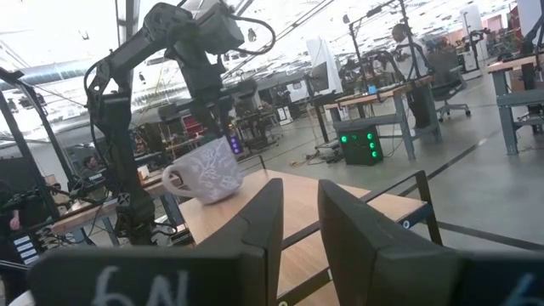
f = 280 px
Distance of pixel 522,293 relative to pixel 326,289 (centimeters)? approximately 20.6 cm
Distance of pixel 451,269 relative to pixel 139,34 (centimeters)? approximately 61.2 cm
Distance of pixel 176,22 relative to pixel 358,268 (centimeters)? approximately 52.1 cm
